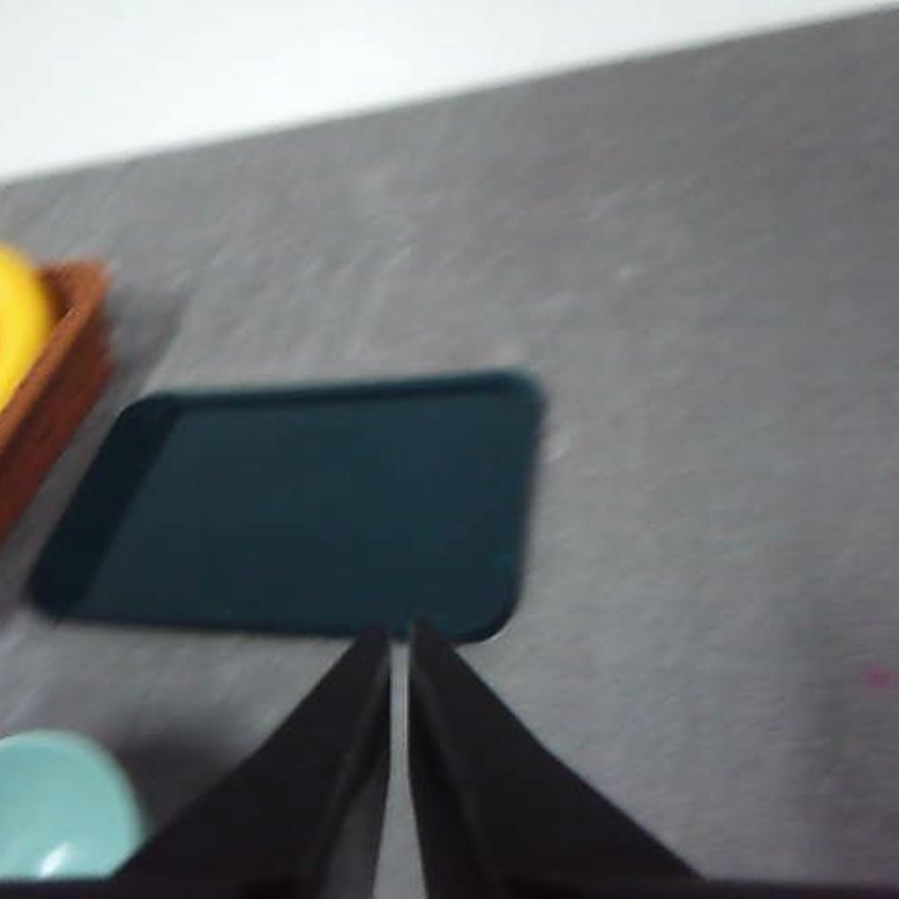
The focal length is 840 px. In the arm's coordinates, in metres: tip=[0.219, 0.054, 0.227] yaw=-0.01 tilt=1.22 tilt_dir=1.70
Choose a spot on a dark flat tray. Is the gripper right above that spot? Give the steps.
Dark flat tray: at (298, 504)
Going straight down, the gripper lands: below the picture
Gap right in the picture ≈ -0.120 m
Gap up in the picture ≈ 0.231 m
Picture right, in the arm's axes = (cos(yaw), sin(yaw)) = (cos(-0.01), sin(-0.01)) = (1.000, -0.010)
Picture up, in the arm's axes = (-sin(yaw), cos(yaw)) = (0.010, 1.000)
Move = gap right × picture right + gap up × picture up = -0.120 × (1.000, -0.010) + 0.231 × (0.010, 1.000) = (-0.118, 0.232) m
Goal = tip + move = (0.219, 0.054) + (-0.118, 0.232) = (0.101, 0.286) m
Length of the move = √((-0.118)² + 0.232²) = 0.260 m
Lined up (within 0.02 m)? 0.260 ≥ 0.02, so no
